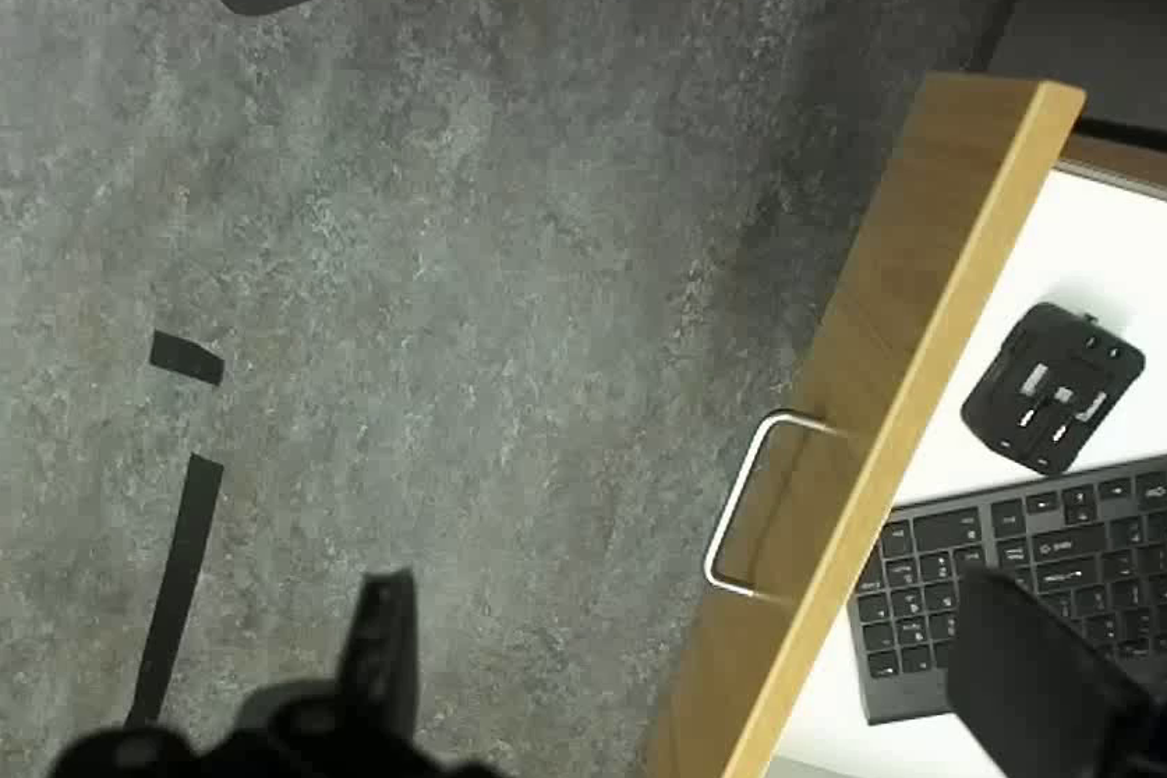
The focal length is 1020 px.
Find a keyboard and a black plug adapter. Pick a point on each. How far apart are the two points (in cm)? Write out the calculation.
Keyboard: at (1164, 568), depth ≈ 55.9 cm
Black plug adapter: at (1056, 388), depth ≈ 51.0 cm
Difference across the image ≈ 12.7 cm
Depth difference = 55.9 − 51.0 = 4.9 cm
Distance = √(difference across the image² + depth difference²) = √(12.7² + 4.9²) = 13.6 cm
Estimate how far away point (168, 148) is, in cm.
126.6
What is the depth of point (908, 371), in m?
0.439
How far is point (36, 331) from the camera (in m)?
1.380
